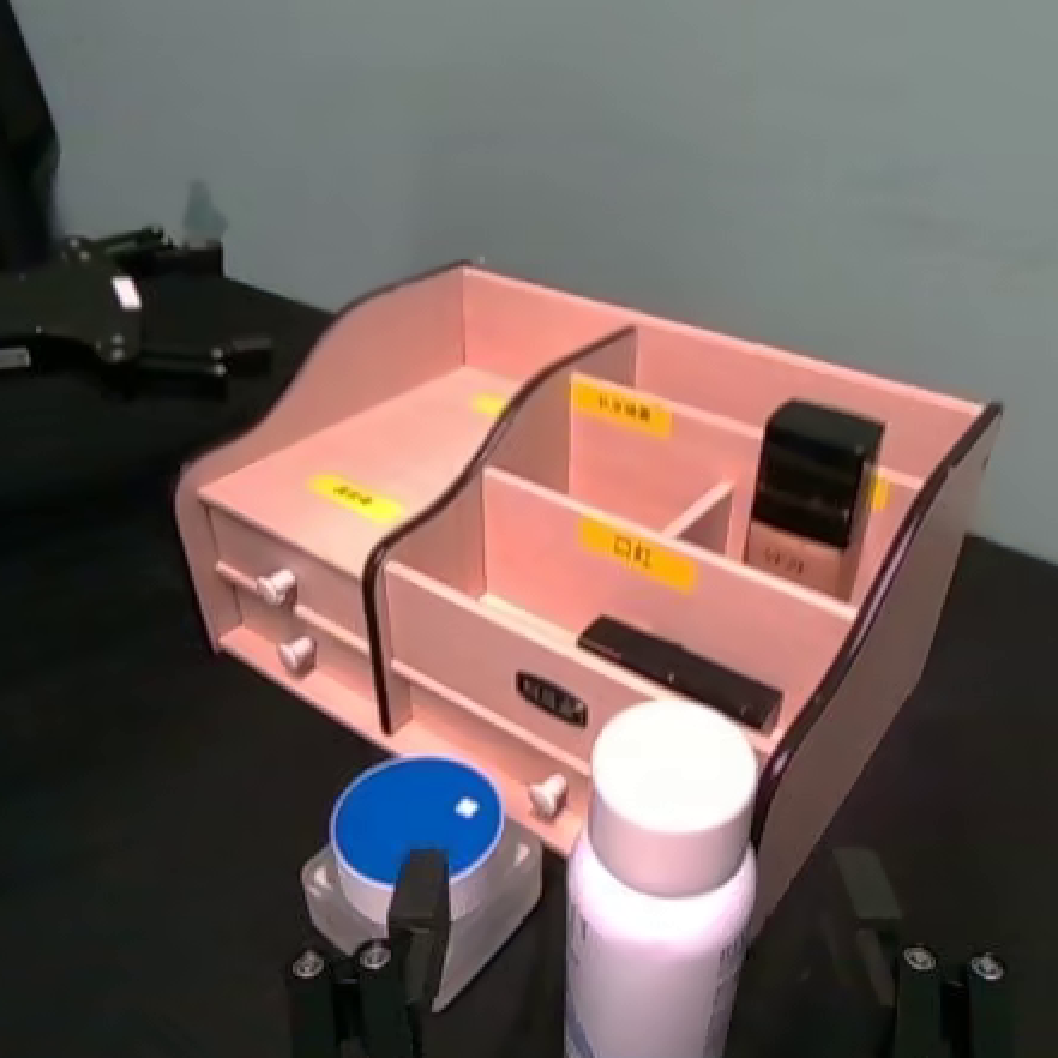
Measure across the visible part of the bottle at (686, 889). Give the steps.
Actual size ≈ 4.1 cm
Edge pixels: (570, 886), (755, 891)
Size in pixels = √((755 - 570)² + (891 - 886)²) = 185 px
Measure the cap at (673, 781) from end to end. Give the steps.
Actual size ≈ 4.1 cm
Edge pixels: (668, 896), (677, 702)
Size in pixels = √((677 - 668)² + (896 - 702)²) = 194 px
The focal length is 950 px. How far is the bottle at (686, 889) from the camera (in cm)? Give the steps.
Depth = focal length × actual size / size in pixels = 950 × 4.1 / 185 = 21.1 cm
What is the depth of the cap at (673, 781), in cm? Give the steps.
Depth = focal length × actual size / size in pixels = 950 × 4.1 / 194 = 20.1 cm
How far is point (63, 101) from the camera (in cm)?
90.1
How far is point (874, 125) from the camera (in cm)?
49.0
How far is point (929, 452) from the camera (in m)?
0.38
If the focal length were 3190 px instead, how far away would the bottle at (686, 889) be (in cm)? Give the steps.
Depth = focal length × actual size / size in pixels = 3190 × 4.1 / 185 = 70.7 cm
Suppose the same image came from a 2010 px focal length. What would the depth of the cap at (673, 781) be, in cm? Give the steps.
Depth = focal length × actual size / size in pixels = 2010 × 4.1 / 194 = 42.5 cm
